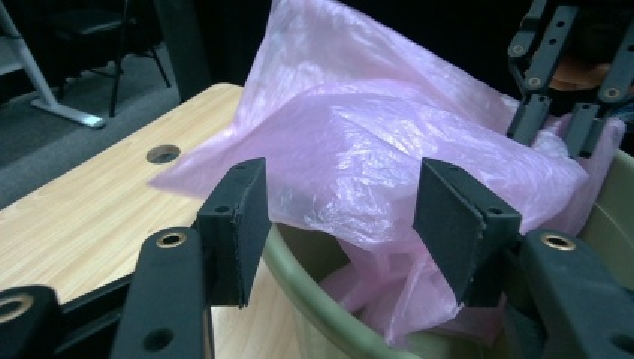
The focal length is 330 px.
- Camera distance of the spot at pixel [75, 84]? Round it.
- roughly 203cm
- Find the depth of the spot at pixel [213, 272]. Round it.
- roughly 8cm
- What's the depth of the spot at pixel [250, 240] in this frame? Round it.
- roughly 9cm
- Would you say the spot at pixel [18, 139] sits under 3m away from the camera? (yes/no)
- yes
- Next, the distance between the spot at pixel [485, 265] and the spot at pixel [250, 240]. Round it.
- roughly 6cm
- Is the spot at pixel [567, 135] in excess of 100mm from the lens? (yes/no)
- yes
